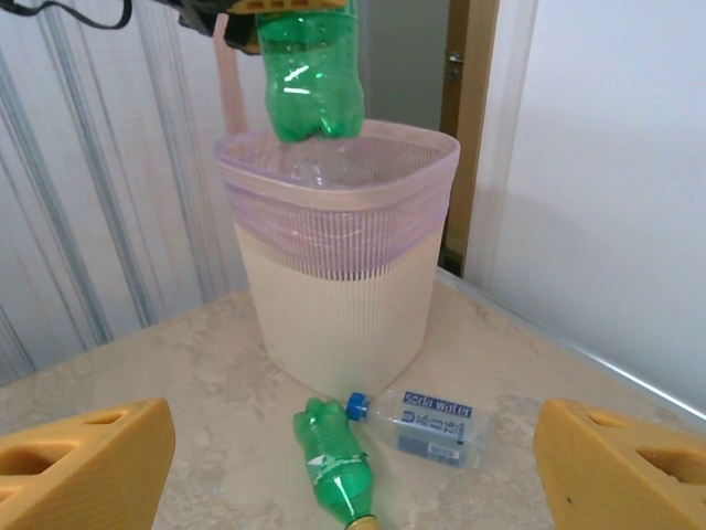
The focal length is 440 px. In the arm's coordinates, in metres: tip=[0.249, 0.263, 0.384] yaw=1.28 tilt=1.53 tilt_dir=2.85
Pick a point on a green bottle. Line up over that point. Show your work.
Green bottle: at (314, 83)
Going straight down, the gripper lands: below the picture
Error right in the picture: about -0.022 m
Error up in the picture: about 0.206 m
Picture right, in the arm's axes = (cos(yaw), sin(yaw)) = (cos(1.28), sin(1.28)) = (0.287, 0.958)
Picture up, in the arm's axes = (-sin(yaw), cos(yaw)) = (-0.958, 0.287)
Move = error right * picture right + error up * picture up = -0.022 * (0.287, 0.958) + 0.206 * (-0.958, 0.287) = (-0.204, 0.038) m
New position = tip + move = (0.249, 0.263) + (-0.204, 0.038) = (0.045, 0.301) m
Distance to move = sqrt((-0.204)^2 + 0.038^2) = 0.208 m
Lined up to begin with (within 0.02 m)? 0.208 >= 0.02, so no
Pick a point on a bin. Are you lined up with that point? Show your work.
Bin: at (342, 298)
Going straight down, the gripper lands: below the picture
Error right in the picture: about -0.015 m
Error up in the picture: about 0.318 m
Picture right, in the arm's axes = (cos(yaw), sin(yaw)) = (cos(1.28), sin(1.28)) = (0.287, 0.958)
Picture up, in the arm's axes = (-sin(yaw), cos(yaw)) = (-0.958, 0.287)
Move = error right * picture right + error up * picture up = -0.015 * (0.287, 0.958) + 0.318 * (-0.958, 0.287) = (-0.309, 0.077) m
New position = tip + move = (0.249, 0.263) + (-0.309, 0.077) = (-0.060, 0.340) m
Distance to move = sqrt((-0.309)^2 + 0.077^2) = 0.318 m
Lined up (within 0.02 m)? 0.318 >= 0.02, so no
